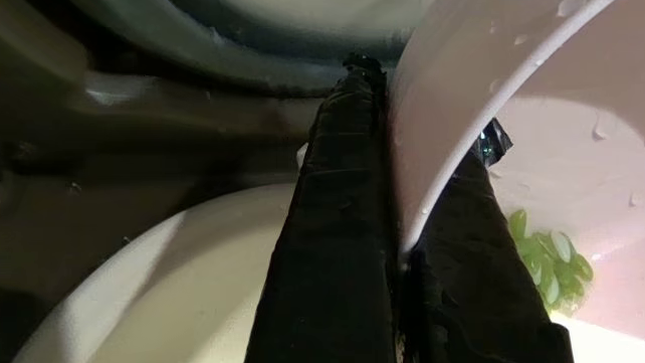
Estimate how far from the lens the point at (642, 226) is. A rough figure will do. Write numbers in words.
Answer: eighteen centimetres
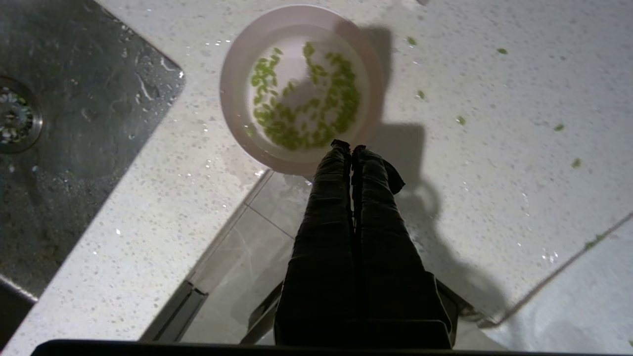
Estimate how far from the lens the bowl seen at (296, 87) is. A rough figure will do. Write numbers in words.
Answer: twenty-eight centimetres
